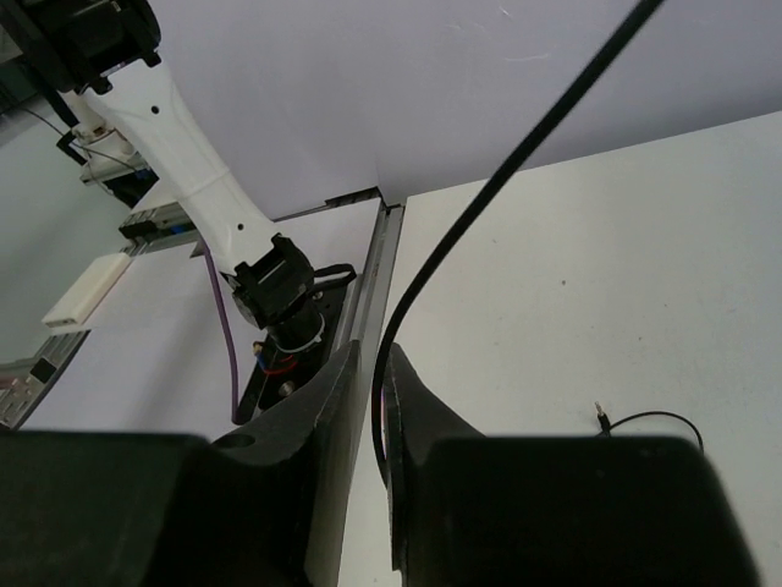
<question>The gripper must shift which way to line up with the small plug @ (604, 421), left or right?</question>
<answer>right</answer>
<question>Is the gripper going to be short of the small plug @ (604, 421) even after moving 0.04 m in the direction it points?</question>
<answer>yes</answer>
